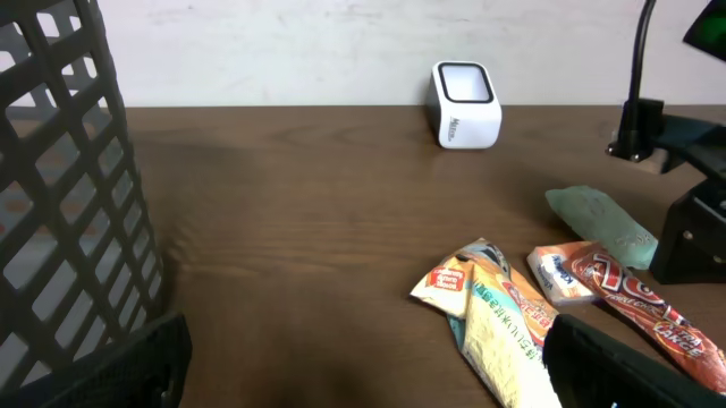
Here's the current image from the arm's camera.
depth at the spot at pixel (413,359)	29.2 cm
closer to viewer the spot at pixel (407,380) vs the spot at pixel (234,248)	The spot at pixel (407,380)
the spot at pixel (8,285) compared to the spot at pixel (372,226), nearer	The spot at pixel (8,285)
